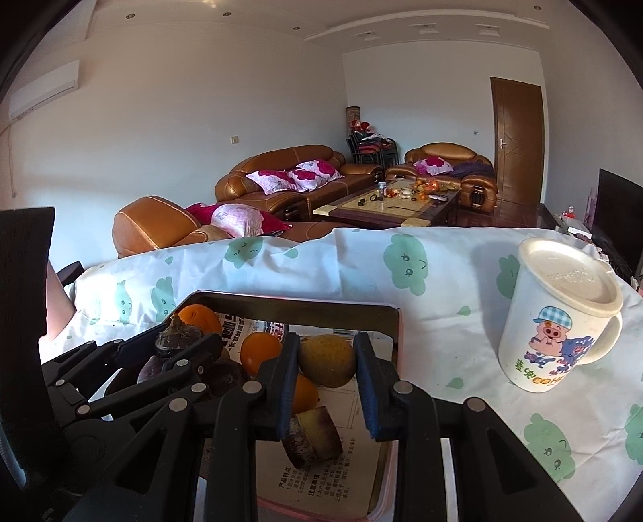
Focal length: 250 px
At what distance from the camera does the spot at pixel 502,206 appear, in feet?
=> roughly 9.5 ft
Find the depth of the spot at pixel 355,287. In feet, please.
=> roughly 0.7 ft
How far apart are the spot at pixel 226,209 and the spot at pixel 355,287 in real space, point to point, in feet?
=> roughly 4.2 ft
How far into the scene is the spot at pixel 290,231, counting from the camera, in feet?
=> roughly 4.9 ft
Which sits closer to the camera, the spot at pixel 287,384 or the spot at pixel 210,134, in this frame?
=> the spot at pixel 287,384
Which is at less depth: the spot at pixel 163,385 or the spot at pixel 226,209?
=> the spot at pixel 163,385
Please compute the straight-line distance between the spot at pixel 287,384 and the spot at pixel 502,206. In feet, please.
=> roughly 13.3 ft
